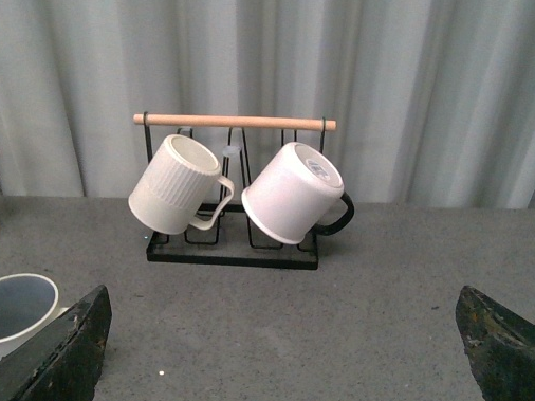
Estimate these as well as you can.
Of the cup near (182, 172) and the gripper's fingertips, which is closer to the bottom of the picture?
the gripper's fingertips
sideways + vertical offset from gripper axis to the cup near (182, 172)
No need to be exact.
74mm left and 136mm down
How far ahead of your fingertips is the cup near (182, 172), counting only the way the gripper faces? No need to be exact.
344mm
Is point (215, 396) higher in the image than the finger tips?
no
